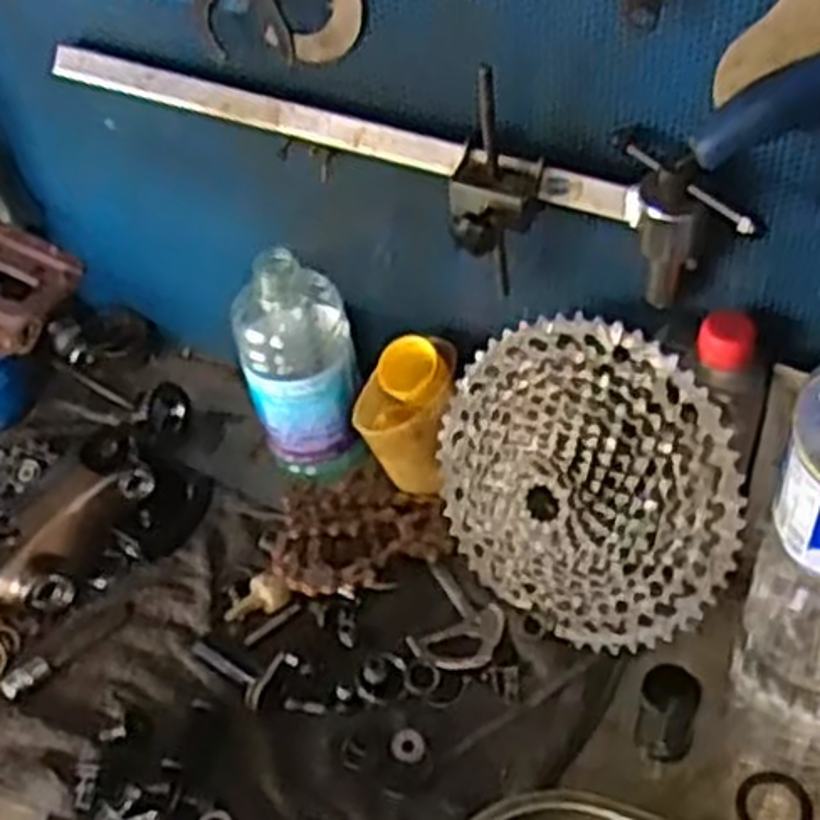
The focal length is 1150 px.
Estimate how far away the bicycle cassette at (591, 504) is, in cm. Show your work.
Endpoints: (593, 318), (593, 652)
Physical span ≈ 19.4 cm
Apparent span = 652 - 318 = 334 px
Depth = focal length × physical span / apparent span = 1150 × 19.4 / 334 = 66.8 cm
